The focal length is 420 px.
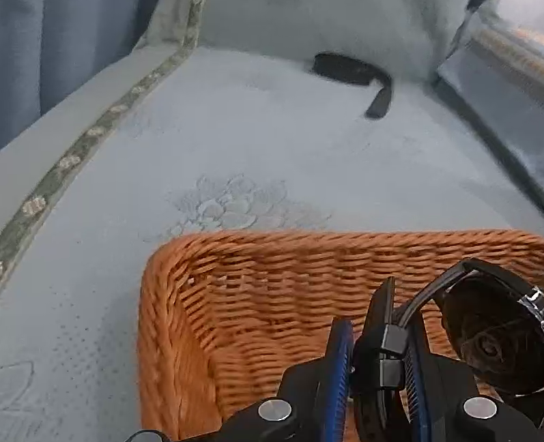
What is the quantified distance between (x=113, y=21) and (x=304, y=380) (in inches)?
37.87

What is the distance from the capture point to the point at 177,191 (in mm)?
379

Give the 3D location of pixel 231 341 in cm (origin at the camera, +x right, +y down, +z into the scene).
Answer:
(-2.5, 6.9, 23.7)

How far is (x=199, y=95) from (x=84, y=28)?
0.950ft

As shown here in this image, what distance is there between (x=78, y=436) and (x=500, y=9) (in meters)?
1.389

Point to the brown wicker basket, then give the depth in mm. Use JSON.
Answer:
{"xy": [244, 280], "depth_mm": 237}

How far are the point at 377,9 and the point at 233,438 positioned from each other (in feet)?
3.394

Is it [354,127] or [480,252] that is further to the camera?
[354,127]

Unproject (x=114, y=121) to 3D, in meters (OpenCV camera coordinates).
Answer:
(-0.207, -0.124, 0.503)

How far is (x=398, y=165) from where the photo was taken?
507mm

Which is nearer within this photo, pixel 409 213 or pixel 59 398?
pixel 59 398

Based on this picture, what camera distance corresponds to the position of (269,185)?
41.4 cm

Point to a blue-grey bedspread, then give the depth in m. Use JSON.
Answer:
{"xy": [74, 252], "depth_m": 0.297}

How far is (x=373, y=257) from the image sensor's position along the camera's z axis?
247 millimetres

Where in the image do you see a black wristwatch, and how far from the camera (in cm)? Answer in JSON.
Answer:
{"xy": [500, 337], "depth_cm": 11.0}

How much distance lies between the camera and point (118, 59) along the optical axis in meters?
0.899

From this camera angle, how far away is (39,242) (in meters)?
0.300

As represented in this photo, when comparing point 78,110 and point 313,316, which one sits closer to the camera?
point 313,316

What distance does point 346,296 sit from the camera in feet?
0.819

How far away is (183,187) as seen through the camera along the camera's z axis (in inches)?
15.18
